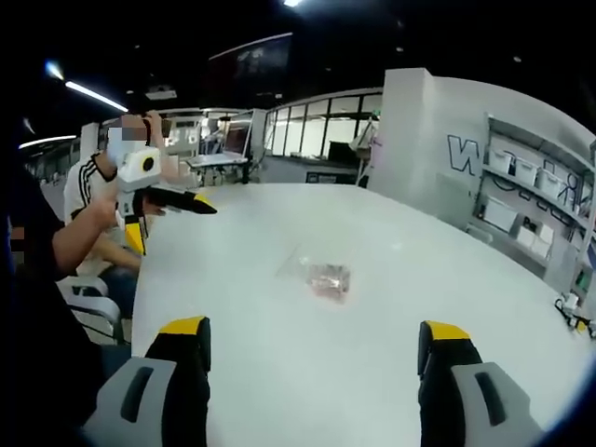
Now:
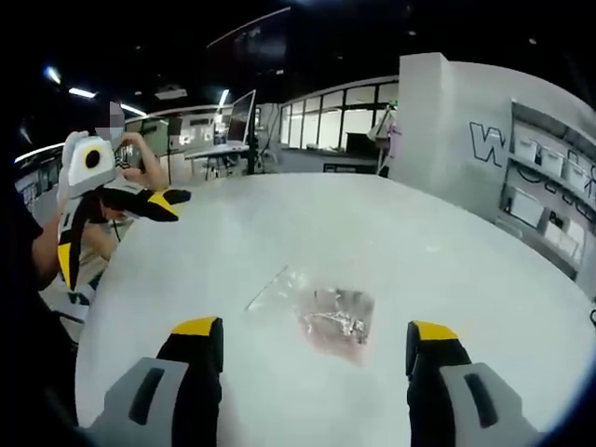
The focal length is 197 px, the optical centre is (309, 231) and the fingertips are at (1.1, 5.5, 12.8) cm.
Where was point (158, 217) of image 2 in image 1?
[202, 210]
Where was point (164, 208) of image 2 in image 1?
[207, 204]
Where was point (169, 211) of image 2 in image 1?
[211, 207]
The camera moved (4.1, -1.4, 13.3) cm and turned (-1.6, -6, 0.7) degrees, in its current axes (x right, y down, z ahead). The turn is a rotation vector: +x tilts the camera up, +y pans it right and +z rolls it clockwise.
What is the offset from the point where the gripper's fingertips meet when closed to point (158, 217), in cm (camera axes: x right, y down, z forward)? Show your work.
Same point in image 1: (202, 210)
Lens distortion: too large to triangulate
Depth: about 22.4 cm
Right of the camera: about -22.1 cm
Down from the camera: about -2.1 cm
From the fingertips = (right, down, depth) - fingertips = (-22.1, -2.1, 22.4) - (1.1, 5.5, 12.8) = (-23.2, -7.6, 9.6) cm
Between the fingers? no
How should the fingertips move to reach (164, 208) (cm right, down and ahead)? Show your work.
Same point in image 1: (207, 204)
Lens distortion: too large to triangulate
Depth: about 22.5 cm
Right of the camera: about -21.0 cm
Down from the camera: about -3.4 cm
From the fingertips = (right, down, depth) - fingertips = (-21.0, -3.4, 22.5) - (1.1, 5.5, 12.8) = (-22.1, -8.9, 9.7) cm
Between the fingers? no
